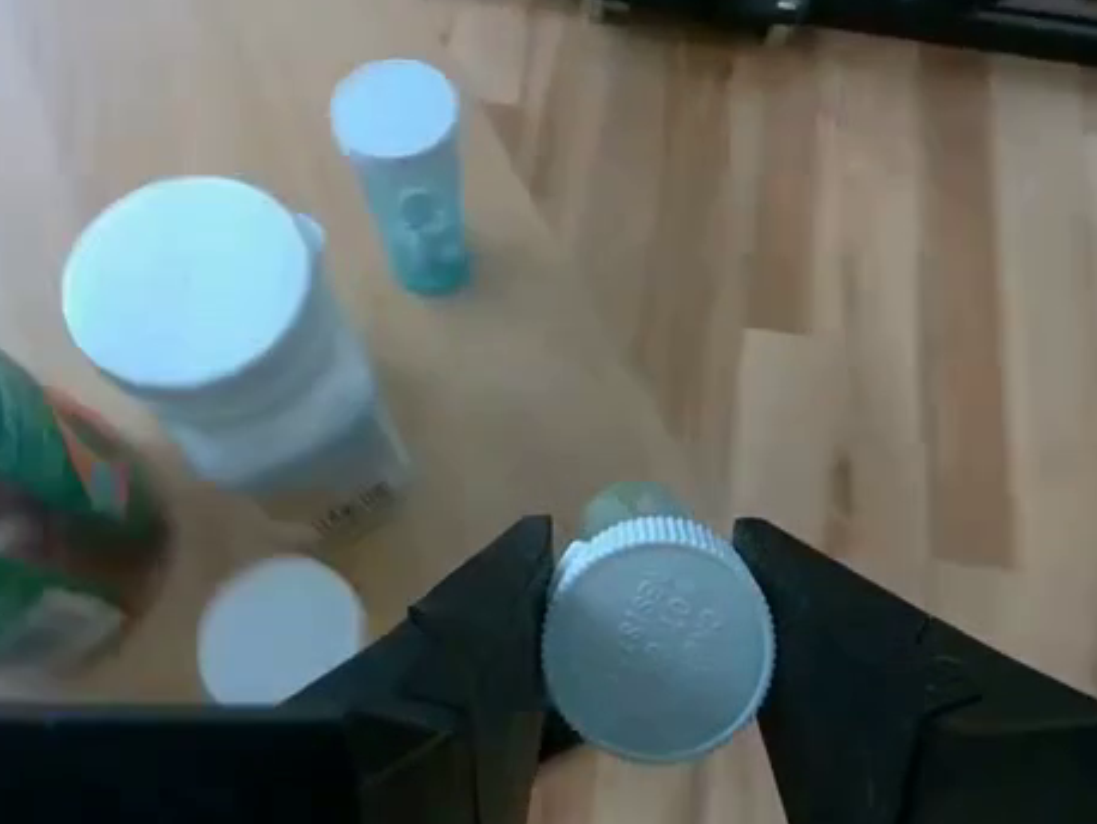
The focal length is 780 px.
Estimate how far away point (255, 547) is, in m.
0.187
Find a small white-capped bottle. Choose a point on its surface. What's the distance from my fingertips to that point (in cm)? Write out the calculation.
Where the fingertips would meet: at (656, 556), depth ≈ 11.0 cm
Small white-capped bottle: at (657, 635), depth ≈ 8.4 cm
Ahead = object depth - fingertip depth = 8.4 - 11.0 = -2.6 cm
Right of the fingertips ≈ -0.2 cm
Down from the fingertips ≈ 0.4 cm
Straight-line distance = √(ahead² + right² + down²) = √((-2.6)² + (-0.2)² + 0.4²) = 2.6 cm
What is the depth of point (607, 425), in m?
0.204
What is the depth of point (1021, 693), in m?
0.061
